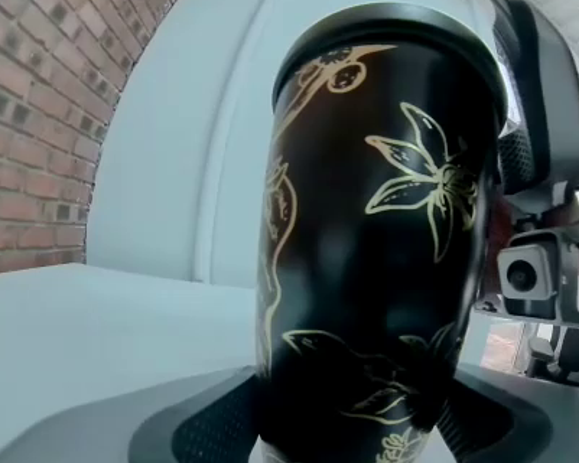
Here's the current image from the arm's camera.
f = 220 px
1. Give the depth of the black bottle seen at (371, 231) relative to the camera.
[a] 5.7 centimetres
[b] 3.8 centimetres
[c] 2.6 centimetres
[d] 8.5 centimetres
a
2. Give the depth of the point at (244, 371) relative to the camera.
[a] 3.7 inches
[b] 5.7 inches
a
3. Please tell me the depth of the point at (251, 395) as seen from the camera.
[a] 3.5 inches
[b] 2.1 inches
a
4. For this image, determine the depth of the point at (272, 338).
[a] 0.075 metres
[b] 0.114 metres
a
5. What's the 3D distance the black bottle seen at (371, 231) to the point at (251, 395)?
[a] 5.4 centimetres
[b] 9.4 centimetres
b
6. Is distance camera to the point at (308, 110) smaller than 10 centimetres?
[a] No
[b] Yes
b
